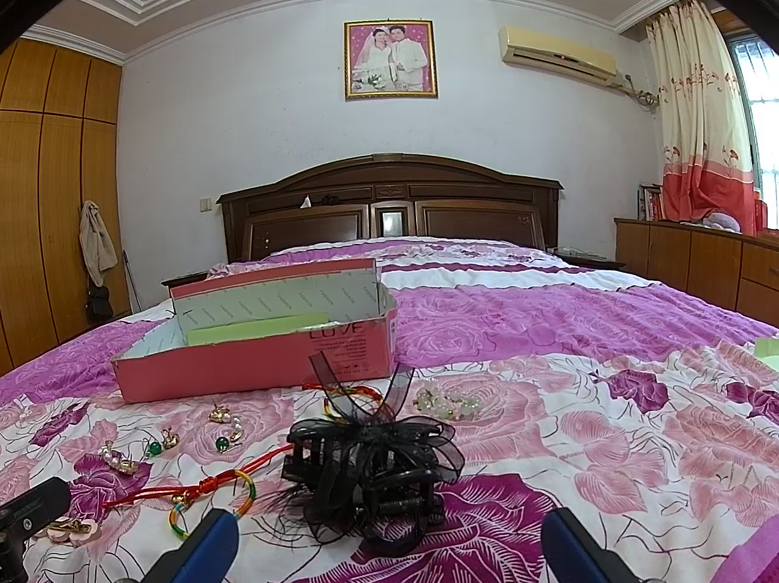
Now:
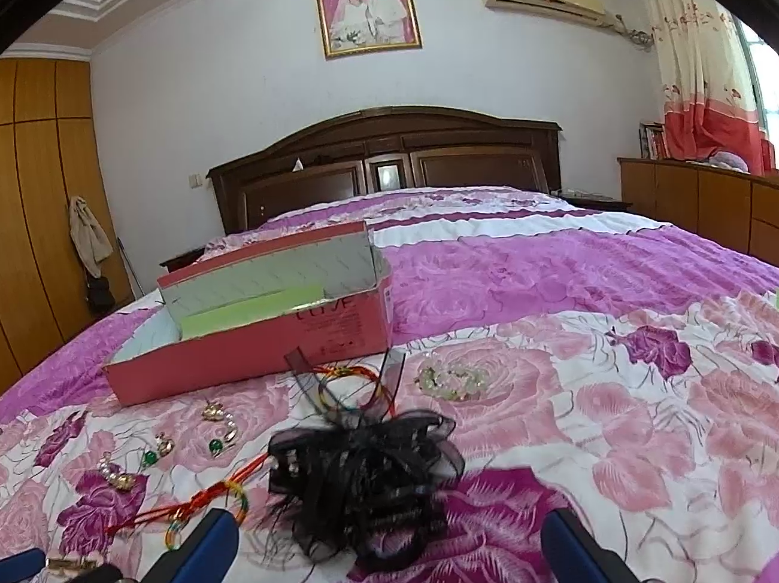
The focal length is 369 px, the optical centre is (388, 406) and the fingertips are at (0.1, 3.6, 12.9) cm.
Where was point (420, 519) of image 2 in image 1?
[422, 509]
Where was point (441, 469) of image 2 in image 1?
[443, 464]
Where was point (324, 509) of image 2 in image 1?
[334, 496]
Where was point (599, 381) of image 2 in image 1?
[582, 409]
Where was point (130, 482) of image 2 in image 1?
[132, 467]
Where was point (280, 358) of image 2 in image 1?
[287, 373]
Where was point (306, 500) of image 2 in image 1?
[318, 486]
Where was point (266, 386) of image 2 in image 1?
[272, 398]
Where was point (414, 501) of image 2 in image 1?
[419, 489]
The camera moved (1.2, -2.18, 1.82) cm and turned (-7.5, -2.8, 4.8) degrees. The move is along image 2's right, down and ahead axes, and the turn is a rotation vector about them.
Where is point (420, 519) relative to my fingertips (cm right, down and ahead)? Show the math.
Match in image 1: (422, 509)
Lens distortion: small
Without the rotation = (422, 509) rotated by (7.5, 2.8, -4.8) degrees = (445, 455)
Parallax in y = 455 - 519 = -64 px
Pixels from centre = 455 - 406 = 49 px
Depth = (focal length * move down - pixels from centre * move ahead) / parallax = (369 * (-2.18) - 49 * 1.82) / (-64) = (-804.42 - 89.18) / (-64) = -893.6 / (-64) = 14.0 cm
Right of the camera ≈ 1.3 cm
Down from the camera ≈ 4.5 cm
From the fingertips = (right, down, depth) - fingertips = (1.3, 4.5, 14.0) - (0.1, 3.6, 12.9) = (1.2, 0.9, 1.1) cm
Between the fingers? maybe
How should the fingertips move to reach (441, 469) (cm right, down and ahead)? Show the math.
Match in image 1: (443, 464)
Lens distortion: small
Without the rotation = (443, 464) rotated by (7.5, 2.8, -4.8) degrees = (464, 410)
Parallax in y = 410 - 469 = -59 px
Pixels from centre = 410 - 406 = 4 px
Depth = (focal length * move down - pixels from centre * move ahead) / parallax = (369 * (-2.18) - 4 * 1.82) / (-59) = (-804.42 - 7.28) / (-59) = -811.7 / (-59) = 13.8 cm
Right of the camera = (x - centre x) * depth / focal length = (441 - 388) * 13.8 / 369 = 2.0 cm
Down from the camera = (y - centre y) * depth / focal length = (469 - 406) * 13.8 / 369 = 2.4 cm
From the fingertips = (right, down, depth) - fingertips = (2.0, 2.4, 13.8) - (0.1, 3.6, 12.9) = (1.9, -1.2, 0.9) cm
Between the fingers? maybe
